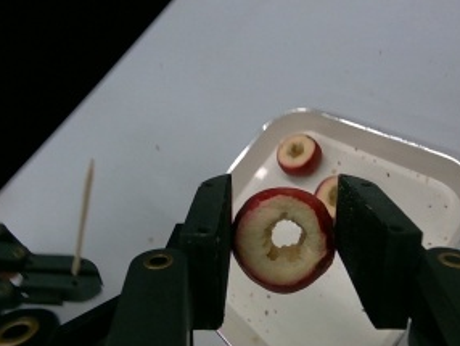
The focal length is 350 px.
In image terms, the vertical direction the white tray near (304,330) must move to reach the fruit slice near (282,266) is up.
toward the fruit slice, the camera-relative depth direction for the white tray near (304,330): closer
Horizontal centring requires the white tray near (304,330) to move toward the left.
